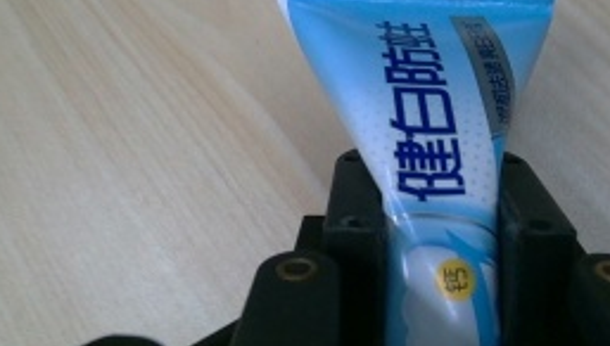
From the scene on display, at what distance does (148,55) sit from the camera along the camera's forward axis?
156 millimetres

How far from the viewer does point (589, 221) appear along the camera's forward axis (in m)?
0.115

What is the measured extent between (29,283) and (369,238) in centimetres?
10.9

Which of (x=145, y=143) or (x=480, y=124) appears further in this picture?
(x=145, y=143)

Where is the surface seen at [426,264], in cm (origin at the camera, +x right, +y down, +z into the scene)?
(1.8, 1.4, 7.6)

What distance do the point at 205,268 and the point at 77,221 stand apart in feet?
0.128

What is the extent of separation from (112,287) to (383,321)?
85mm

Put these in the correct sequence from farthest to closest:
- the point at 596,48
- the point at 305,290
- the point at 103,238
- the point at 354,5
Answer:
the point at 103,238
the point at 596,48
the point at 354,5
the point at 305,290

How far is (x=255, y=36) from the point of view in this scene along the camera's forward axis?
0.489 ft

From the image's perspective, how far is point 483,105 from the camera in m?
0.082

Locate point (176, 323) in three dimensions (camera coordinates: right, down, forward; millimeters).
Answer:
(-31, 37, 133)

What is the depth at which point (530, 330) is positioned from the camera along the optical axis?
73 mm

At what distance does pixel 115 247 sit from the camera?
0.143 metres

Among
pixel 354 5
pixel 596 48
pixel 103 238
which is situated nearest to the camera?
pixel 354 5

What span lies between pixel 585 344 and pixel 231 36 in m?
0.121

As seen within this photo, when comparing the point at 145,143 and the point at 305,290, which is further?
the point at 145,143

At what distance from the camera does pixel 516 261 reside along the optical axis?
2.80 inches

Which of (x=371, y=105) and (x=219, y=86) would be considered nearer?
(x=371, y=105)

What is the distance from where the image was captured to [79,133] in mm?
154

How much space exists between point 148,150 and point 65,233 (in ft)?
0.099

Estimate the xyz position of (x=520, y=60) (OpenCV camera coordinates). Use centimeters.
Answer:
(3.8, -2.0, 8.5)

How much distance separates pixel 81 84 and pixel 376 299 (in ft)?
0.392

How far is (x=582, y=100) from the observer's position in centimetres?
12.2
